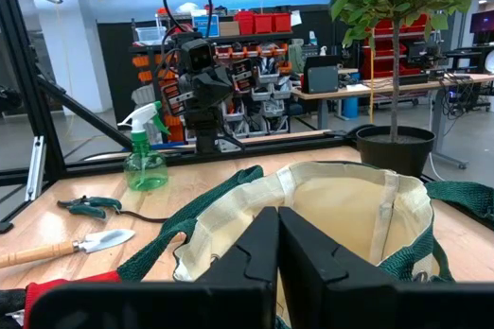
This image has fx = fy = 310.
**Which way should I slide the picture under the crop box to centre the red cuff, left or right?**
Right.

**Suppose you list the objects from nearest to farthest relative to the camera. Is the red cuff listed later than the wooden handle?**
No.

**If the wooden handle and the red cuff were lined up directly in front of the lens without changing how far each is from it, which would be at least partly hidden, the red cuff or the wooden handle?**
The wooden handle.

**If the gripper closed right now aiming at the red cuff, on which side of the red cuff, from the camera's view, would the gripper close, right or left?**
Right.

